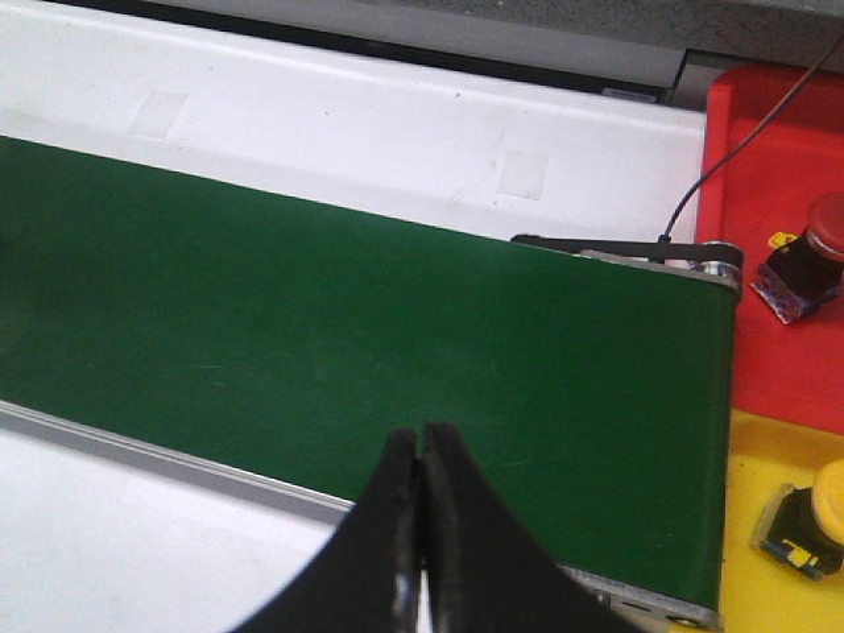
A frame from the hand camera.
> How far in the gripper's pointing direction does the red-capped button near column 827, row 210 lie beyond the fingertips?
231 millimeters
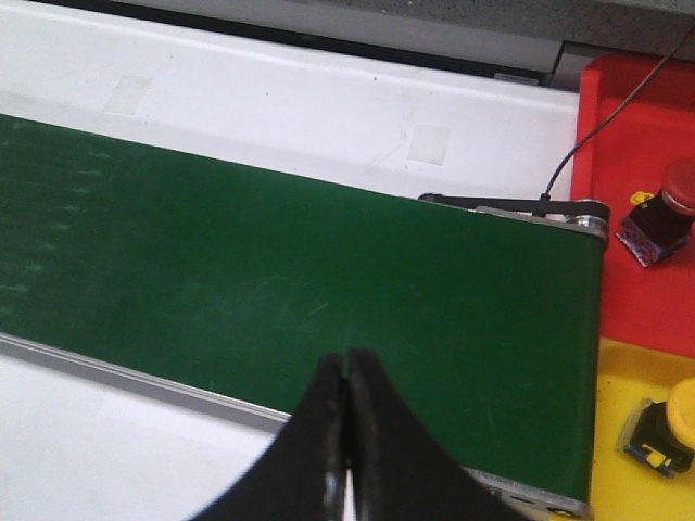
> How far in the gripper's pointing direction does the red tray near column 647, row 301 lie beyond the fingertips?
239 millimeters
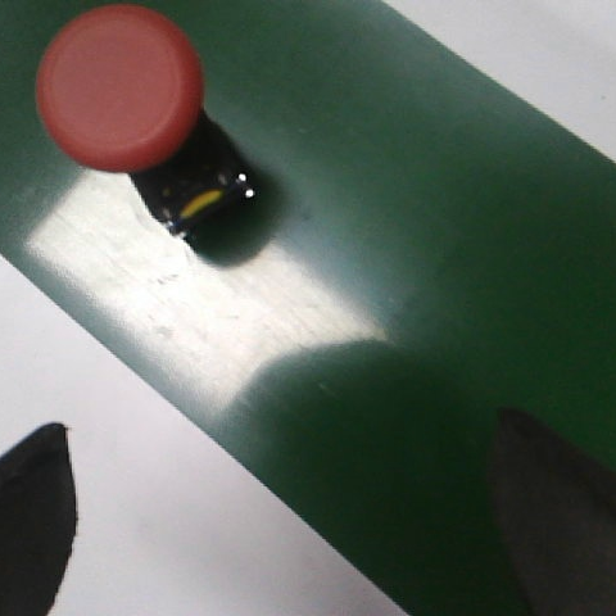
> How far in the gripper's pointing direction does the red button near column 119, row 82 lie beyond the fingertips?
37 millimeters
